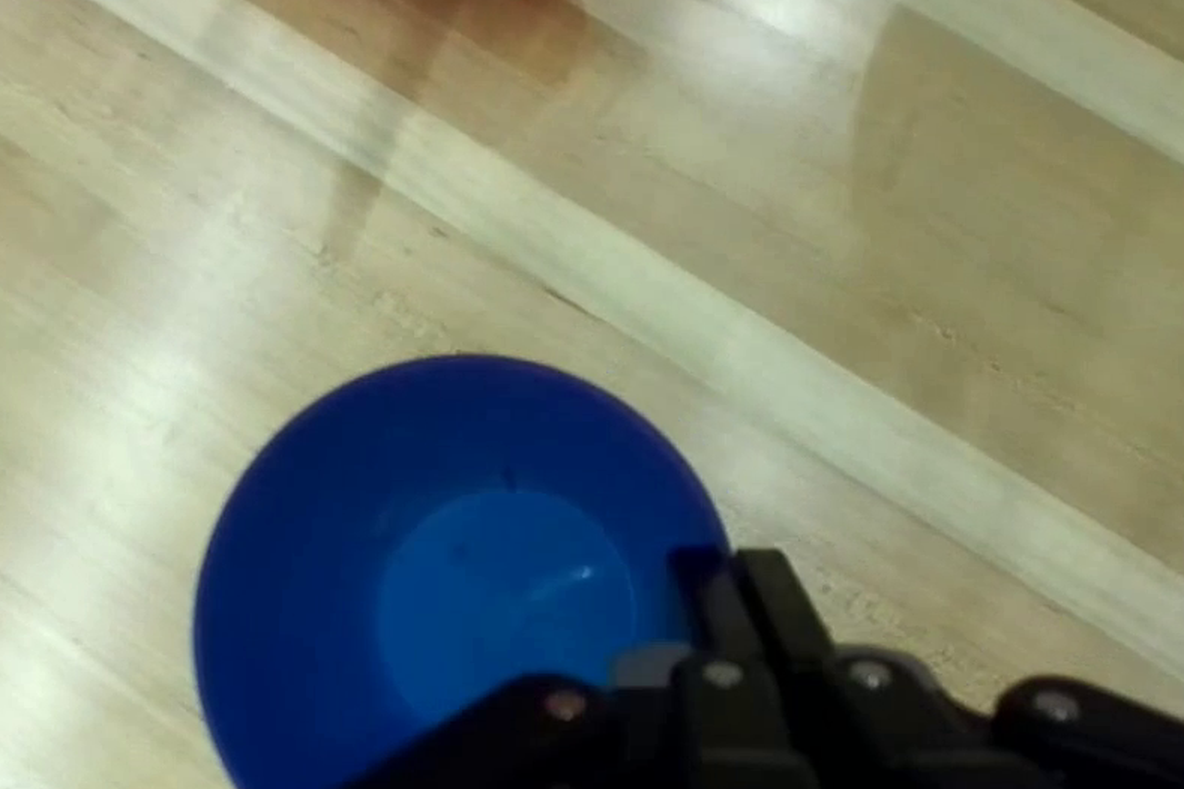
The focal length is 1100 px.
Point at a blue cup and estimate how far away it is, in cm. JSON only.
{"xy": [503, 596], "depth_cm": 19.7}
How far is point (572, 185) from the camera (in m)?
0.34
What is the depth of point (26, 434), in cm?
34.6
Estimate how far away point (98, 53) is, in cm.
35.5
